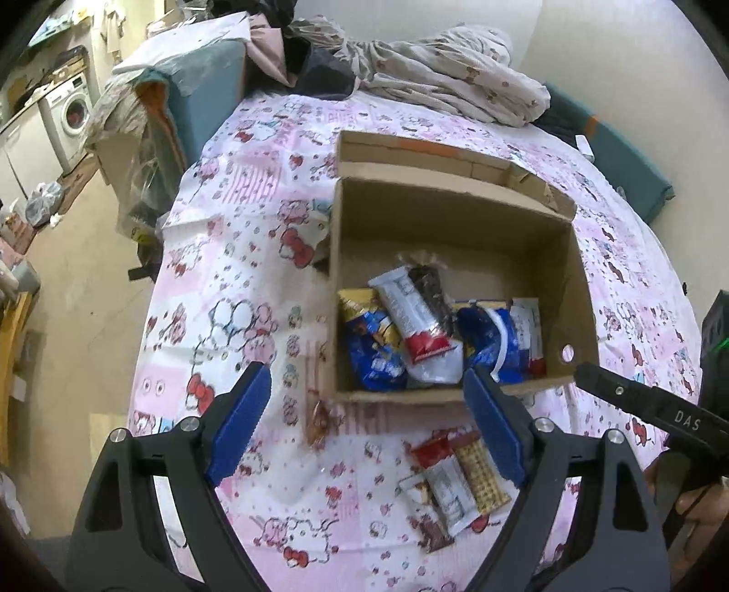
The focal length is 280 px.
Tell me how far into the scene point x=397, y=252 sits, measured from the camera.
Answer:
32.5 centimetres.
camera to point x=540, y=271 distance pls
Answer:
32.7 centimetres.
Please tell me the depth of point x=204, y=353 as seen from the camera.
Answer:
25.6 centimetres.
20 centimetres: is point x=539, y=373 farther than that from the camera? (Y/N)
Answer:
Y.
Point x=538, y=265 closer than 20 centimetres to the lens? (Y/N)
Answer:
N.
